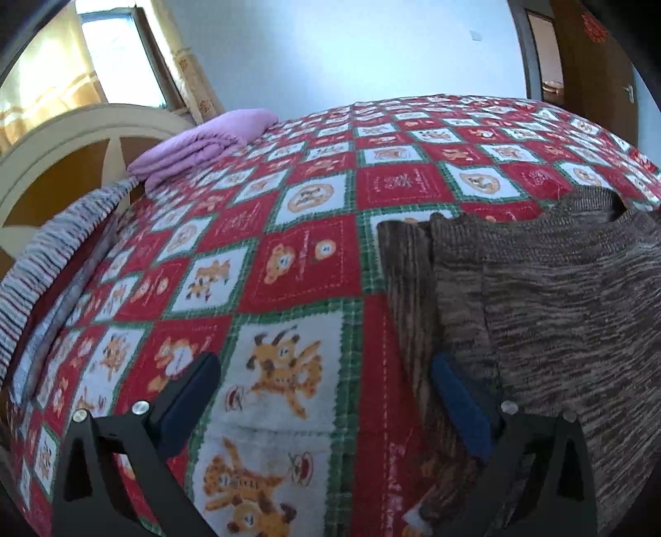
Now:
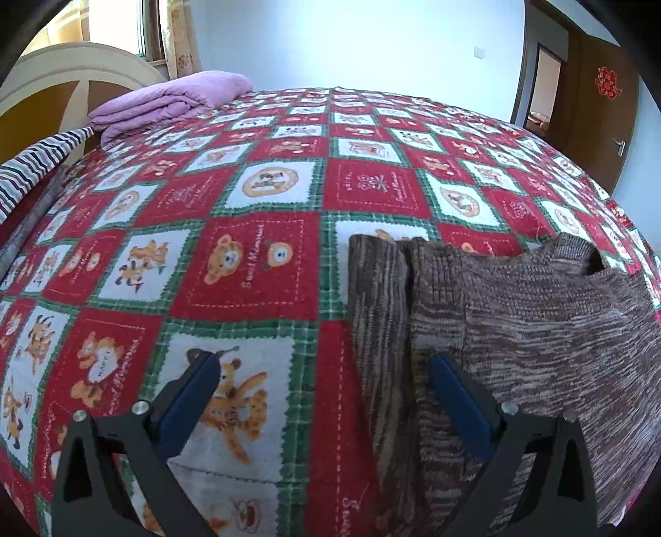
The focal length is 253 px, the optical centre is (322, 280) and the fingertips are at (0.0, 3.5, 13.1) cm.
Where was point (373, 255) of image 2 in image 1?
[396, 235]
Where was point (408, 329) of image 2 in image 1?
[432, 286]
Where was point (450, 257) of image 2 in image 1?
[465, 223]
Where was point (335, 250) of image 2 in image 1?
[371, 239]
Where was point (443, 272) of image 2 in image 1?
[460, 236]
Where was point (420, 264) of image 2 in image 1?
[437, 232]
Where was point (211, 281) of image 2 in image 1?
[270, 281]
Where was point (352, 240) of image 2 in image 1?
[378, 227]
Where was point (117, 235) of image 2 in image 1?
[182, 262]
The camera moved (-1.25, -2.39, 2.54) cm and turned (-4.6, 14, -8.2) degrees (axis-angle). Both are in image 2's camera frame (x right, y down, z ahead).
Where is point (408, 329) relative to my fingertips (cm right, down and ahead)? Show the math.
Match in image 1: (432, 286)
Lens distortion: small
Without the rotation = (432, 286) rotated by (4.6, -14, 8.2) degrees = (364, 276)
Disparity in y = 276 - 329 = -53 px
Pixels from centre = 276 - 280 = -4 px
Depth = (focal length × move down - pixels from centre × move ahead) / disparity = (253 × (-2.39) - (-4) × 2.54) / (-53) = (-604.67 - (-10.16)) / (-53) = -594.51 / (-53) = 11.2 cm
Right of the camera ≈ 4.0 cm
Down from the camera ≈ 2.2 cm
From the fingertips = (right, down, depth) - fingertips = (4.0, 2.2, 11.2) - (0.0, 3.5, 13.1) = (4.0, -1.3, -1.9) cm
Would closing now pinch that exact spot? maybe
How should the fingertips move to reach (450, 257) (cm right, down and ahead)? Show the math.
Match in image 1: (465, 223)
Lens distortion: too large to triangulate
Depth ≈ 14.7 cm
Right of the camera ≈ 8.2 cm
Down from the camera ≈ -1.5 cm
From the fingertips = (right, down, depth) - fingertips = (8.2, -1.5, 14.7) - (0.0, 3.5, 13.1) = (8.2, -5.0, 1.6) cm
Would closing now pinch that exact spot? no
